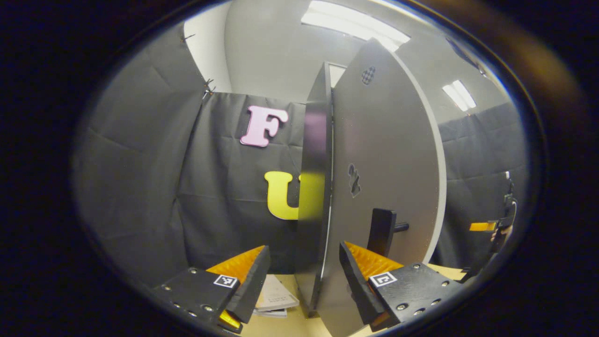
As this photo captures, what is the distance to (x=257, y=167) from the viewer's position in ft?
2.923

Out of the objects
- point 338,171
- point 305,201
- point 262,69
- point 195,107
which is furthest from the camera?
point 262,69

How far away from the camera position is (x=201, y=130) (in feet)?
2.589

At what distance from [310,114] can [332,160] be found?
1.041ft

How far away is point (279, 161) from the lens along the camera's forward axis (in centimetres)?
94.1

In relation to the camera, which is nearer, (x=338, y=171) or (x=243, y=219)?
(x=338, y=171)

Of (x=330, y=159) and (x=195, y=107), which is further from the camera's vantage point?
(x=195, y=107)

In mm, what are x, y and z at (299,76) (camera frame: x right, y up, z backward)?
(4, 1606, -1834)

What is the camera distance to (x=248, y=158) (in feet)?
2.887

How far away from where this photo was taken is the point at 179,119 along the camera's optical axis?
0.613 metres

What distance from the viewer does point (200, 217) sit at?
68.6 centimetres

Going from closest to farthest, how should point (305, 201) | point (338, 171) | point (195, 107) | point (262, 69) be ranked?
point (338, 171), point (305, 201), point (195, 107), point (262, 69)

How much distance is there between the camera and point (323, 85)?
0.403 m

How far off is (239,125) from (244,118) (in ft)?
0.229

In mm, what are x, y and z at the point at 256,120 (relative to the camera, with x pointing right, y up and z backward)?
(-292, 392, -927)

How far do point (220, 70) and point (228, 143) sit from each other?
59.17 inches

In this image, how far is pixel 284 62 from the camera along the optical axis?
1.506 m

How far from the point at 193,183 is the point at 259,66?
1.973 metres

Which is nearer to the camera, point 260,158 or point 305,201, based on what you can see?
point 305,201

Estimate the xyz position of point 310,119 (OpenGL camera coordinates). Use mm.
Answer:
(43, 241, -582)

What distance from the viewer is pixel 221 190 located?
30.78 inches

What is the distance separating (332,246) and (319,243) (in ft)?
0.103

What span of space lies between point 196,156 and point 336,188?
0.836 meters
